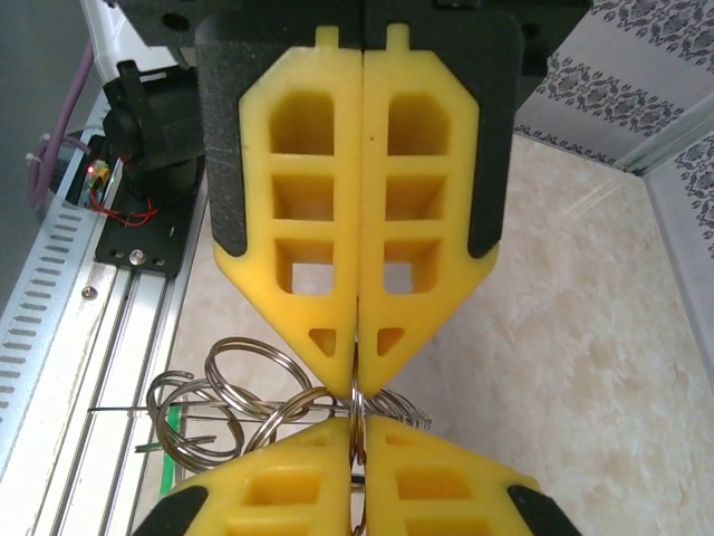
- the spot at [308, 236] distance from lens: 7.7 centimetres
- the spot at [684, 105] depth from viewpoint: 71.7 centimetres
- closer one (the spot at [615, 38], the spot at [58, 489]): The spot at [58, 489]
